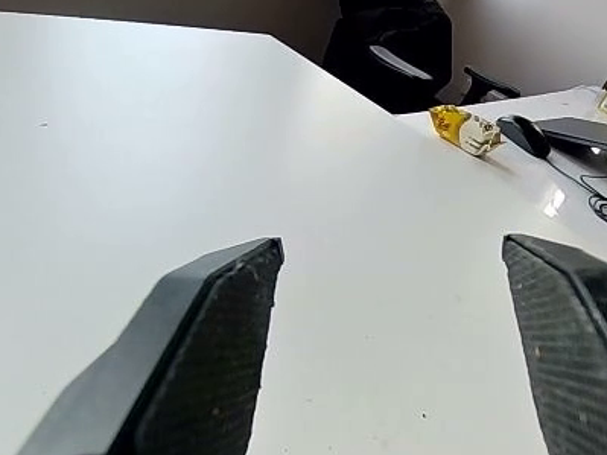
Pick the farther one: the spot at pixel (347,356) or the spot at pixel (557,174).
the spot at pixel (557,174)
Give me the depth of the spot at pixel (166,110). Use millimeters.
approx. 403 mm
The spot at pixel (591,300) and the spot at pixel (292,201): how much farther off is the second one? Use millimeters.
approx. 290 mm
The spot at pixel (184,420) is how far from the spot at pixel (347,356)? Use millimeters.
approx. 193 mm
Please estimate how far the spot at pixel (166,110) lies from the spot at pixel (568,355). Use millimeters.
approx. 387 mm
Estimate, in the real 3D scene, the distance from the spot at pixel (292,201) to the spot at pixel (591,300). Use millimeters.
approx. 296 mm
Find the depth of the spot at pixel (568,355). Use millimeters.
approx. 65 mm
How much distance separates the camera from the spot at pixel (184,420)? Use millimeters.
approx. 64 mm
